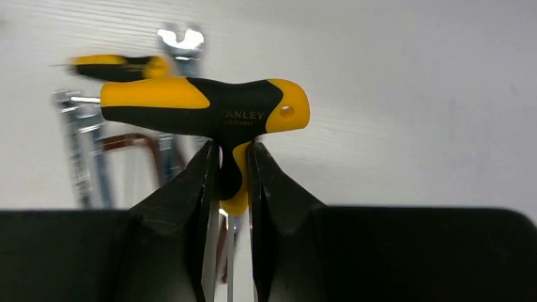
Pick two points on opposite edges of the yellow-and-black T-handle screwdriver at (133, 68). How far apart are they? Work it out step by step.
True span ≈ 8.7 cm
Edge pixels: (69, 67), (169, 69)
Span in pixels = √((169 - 69)² + (69 - 67)²) = 100 px
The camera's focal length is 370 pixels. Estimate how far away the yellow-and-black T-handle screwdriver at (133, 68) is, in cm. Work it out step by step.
Depth = focal length · true span / span in pixels = 370 · 8.7 / 100 = 32.2 cm
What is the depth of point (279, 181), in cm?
9.8
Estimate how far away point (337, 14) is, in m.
0.323
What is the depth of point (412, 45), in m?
0.322
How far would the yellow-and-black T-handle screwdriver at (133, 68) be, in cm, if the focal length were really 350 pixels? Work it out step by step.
Depth = focal length · true span / span in pixels = 350 · 8.7 / 100 = 30.4 cm
